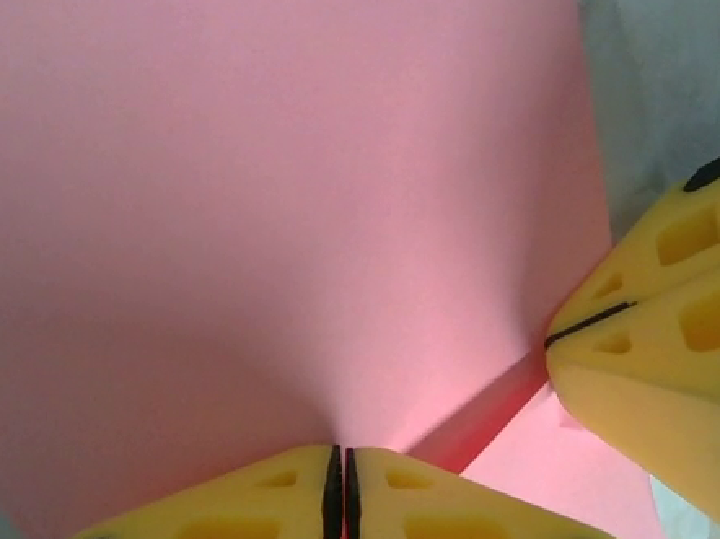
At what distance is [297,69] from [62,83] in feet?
0.092

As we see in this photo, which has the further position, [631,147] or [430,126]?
[631,147]

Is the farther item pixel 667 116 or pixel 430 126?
pixel 667 116

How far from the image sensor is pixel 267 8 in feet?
0.251

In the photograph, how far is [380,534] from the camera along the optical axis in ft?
0.218

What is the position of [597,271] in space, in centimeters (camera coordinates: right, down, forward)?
(4.2, 0.0, 11.4)

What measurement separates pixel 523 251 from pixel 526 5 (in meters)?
0.039

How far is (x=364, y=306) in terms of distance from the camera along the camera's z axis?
3.70 inches

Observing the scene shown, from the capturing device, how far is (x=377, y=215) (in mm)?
92

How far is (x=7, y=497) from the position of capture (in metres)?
0.072

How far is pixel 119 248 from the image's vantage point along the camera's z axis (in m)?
0.073

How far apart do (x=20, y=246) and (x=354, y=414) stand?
52 millimetres

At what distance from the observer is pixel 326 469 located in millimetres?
82

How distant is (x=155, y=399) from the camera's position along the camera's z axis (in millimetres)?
80

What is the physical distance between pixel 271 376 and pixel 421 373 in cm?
2.6

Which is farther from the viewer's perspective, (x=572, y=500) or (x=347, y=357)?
(x=572, y=500)

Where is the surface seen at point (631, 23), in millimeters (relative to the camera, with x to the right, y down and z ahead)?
(48, -43, 112)

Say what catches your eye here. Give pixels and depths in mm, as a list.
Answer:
- sheet (235,140): 78 mm
